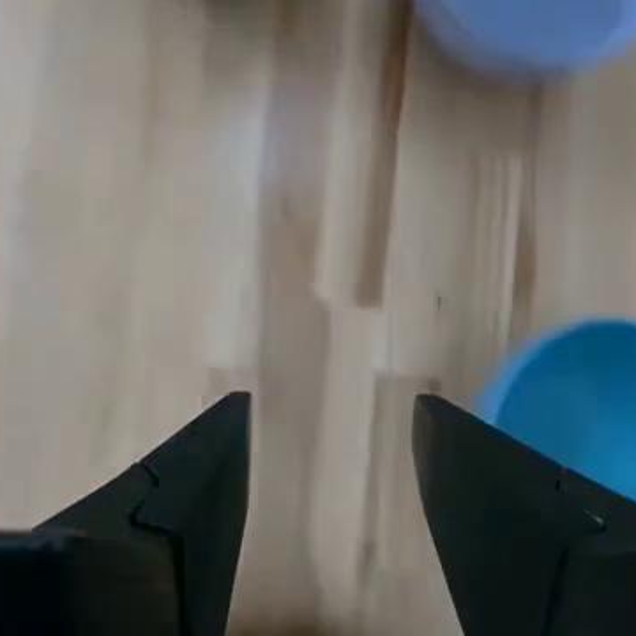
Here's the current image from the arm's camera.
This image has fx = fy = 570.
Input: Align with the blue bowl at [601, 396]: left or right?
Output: Right for the blue bowl at [601, 396].
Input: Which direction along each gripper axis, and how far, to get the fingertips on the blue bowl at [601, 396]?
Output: You'd move 7.2 inches right, 4.3 inches down and 8.8 inches forward.
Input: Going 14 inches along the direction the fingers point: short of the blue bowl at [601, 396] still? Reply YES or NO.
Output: NO.
